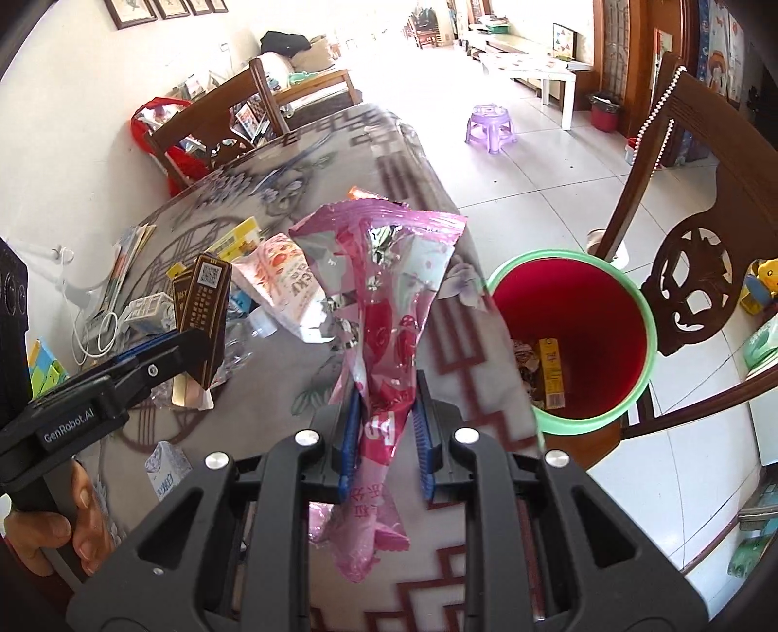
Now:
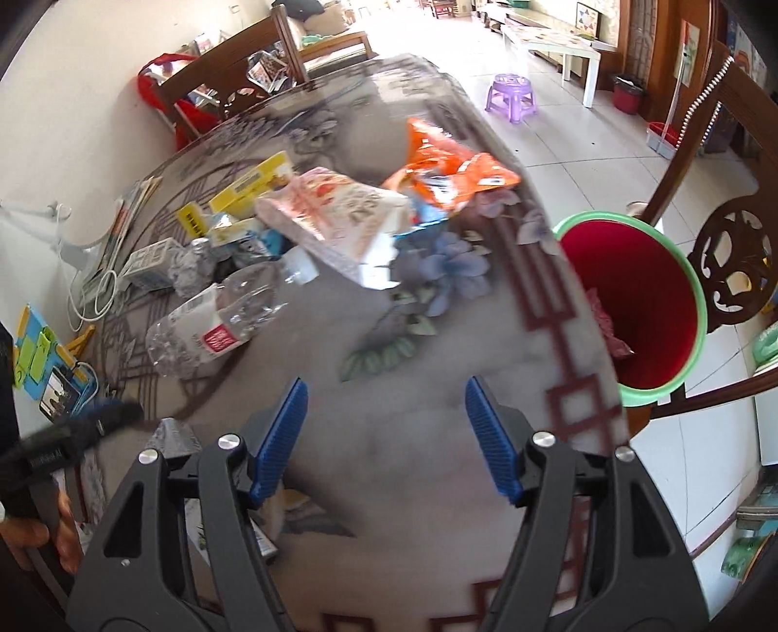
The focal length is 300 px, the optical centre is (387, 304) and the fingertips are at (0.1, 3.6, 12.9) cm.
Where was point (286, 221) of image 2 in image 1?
[250, 286]
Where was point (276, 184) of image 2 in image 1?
[246, 249]
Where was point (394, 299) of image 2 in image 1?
[332, 350]
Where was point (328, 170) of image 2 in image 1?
[286, 238]
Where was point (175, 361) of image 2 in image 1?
[168, 396]
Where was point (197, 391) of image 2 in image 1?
[187, 421]
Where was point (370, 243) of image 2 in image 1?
[305, 310]
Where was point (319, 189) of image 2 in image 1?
[275, 259]
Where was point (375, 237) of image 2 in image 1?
[308, 306]
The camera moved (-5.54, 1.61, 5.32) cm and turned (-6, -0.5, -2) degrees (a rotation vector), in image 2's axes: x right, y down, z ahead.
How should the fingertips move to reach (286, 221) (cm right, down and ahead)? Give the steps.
Same point in image 1: (250, 286)
Lens distortion: too large to triangulate
Depth: about 23.7 cm
Right of the camera: about -8.5 cm
Down from the camera: about -7.1 cm
Offset = (right, down, depth) - fingertips = (-8.5, -7.1, 23.7) - (0.1, 3.6, 12.9) = (-8.6, -10.7, 10.8) cm
Would closing now pinch that exact spot? no
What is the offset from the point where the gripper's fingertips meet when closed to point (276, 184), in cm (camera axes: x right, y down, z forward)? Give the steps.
Same point in image 1: (246, 249)
Lens distortion: too large to triangulate
Depth: about 29.0 cm
Right of the camera: about -11.9 cm
Down from the camera: about -12.9 cm
Offset = (right, down, depth) - fingertips = (-11.9, -12.9, 29.0) - (0.1, 3.6, 12.9) = (-12.0, -16.5, 16.1) cm
Would closing now pinch that exact spot? no
